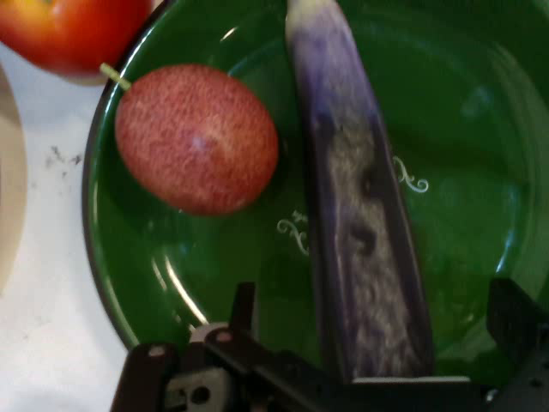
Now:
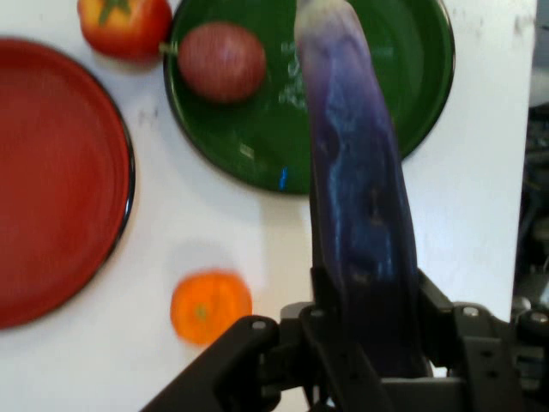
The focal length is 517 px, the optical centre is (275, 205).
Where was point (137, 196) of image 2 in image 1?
[2, 280]
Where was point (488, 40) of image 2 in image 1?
out of view
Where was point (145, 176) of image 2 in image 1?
[24, 254]
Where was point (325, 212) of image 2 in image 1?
moved
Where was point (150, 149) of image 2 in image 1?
[47, 215]
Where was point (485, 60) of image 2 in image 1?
out of view
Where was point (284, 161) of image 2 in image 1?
hidden
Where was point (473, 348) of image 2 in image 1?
on the gripper
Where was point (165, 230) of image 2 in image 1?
[23, 352]
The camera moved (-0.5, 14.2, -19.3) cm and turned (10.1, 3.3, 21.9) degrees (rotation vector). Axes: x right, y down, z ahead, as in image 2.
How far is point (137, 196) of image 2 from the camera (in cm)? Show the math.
Same point in image 1: (2, 280)
Lens distortion: small
Corrected for the turn = (2, 280) rotated by (-10.1, -3.3, -21.9) degrees = (16, 492)
Disparity in y = 492 − 196 = 296 px
Pixels from centre = 492 − 205 = 287 px
Depth = (focal length × move down − pixels from centre × move ahead) ÷ disparity = (517 × 14.2 − 287 × (-19.3)) ÷ 296 = (7341.4 − (-5539.1)) ÷ 296 = 12880.5 ÷ 296 = 43.5 cm
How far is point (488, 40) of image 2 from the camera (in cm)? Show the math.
Same point in image 1: out of view, so can't triangulate
Depth ≈ 43.0 cm
